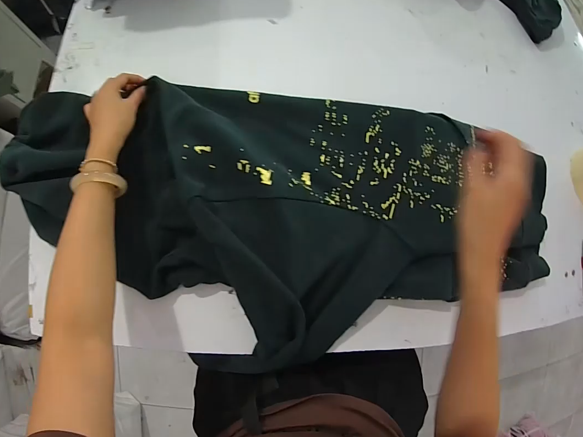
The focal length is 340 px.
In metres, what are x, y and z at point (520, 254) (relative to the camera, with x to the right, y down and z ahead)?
(0.340, 0.048, 0.412)

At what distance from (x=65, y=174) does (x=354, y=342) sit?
17.90 inches

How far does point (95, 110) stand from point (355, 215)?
0.355 meters

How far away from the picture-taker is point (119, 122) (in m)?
0.362

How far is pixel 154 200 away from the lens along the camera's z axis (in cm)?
39.2

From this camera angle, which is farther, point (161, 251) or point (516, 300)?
point (516, 300)

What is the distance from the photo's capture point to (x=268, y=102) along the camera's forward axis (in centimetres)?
42.9

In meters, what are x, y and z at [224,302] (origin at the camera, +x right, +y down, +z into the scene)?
(-0.083, 0.105, 0.409)

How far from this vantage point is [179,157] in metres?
0.365

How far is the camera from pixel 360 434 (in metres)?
0.362

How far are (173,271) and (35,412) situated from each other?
9.04 inches

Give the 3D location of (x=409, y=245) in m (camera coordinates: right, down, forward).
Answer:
(0.145, 0.032, 0.398)

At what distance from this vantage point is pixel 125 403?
0.996 metres

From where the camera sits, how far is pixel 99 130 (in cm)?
35.6

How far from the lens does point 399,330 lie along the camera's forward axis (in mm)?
422

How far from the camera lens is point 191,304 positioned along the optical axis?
1.339ft

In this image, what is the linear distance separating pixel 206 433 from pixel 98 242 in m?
0.325

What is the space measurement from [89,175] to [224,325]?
0.248 m

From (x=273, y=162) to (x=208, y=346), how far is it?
0.246 meters
